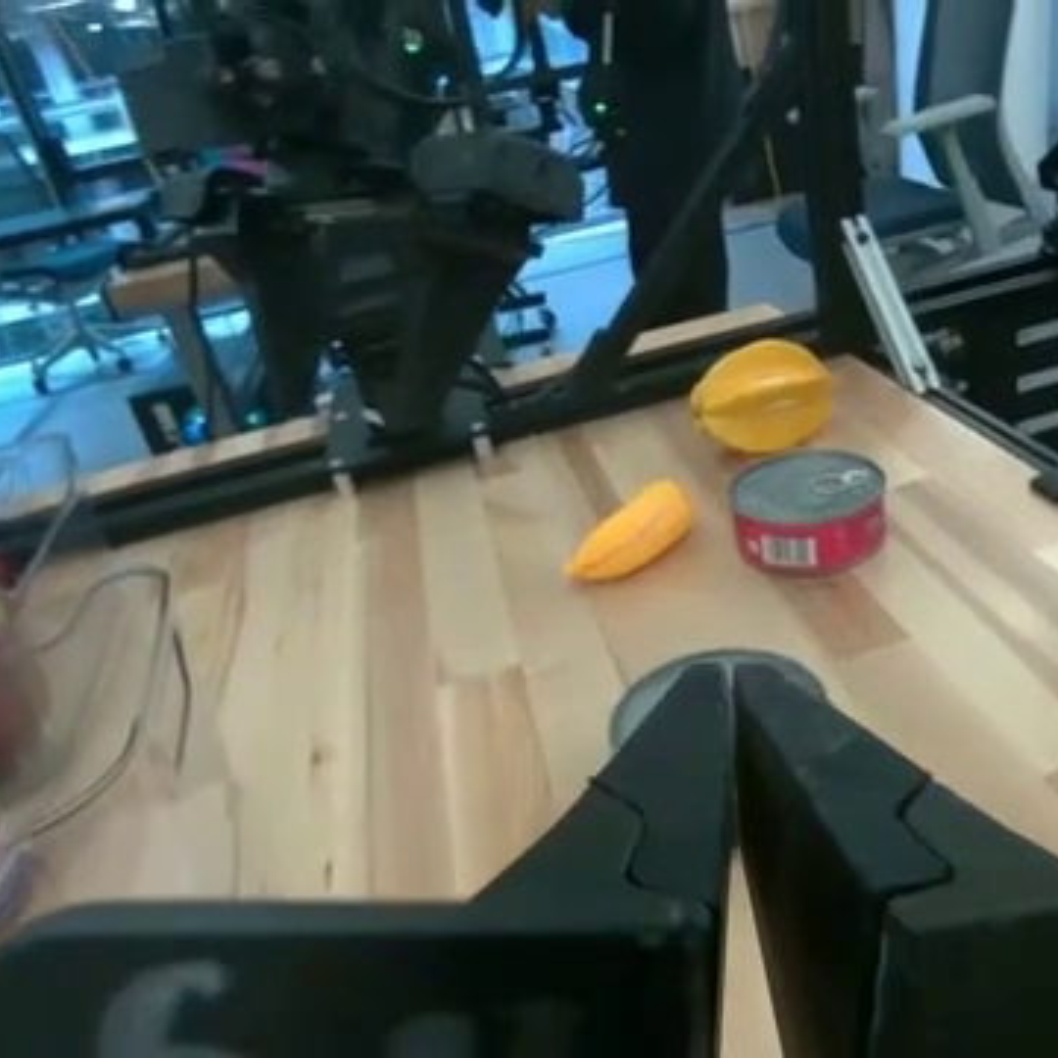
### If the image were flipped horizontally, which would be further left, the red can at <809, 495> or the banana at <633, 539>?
the red can

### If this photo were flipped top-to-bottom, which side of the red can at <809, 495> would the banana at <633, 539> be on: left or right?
left

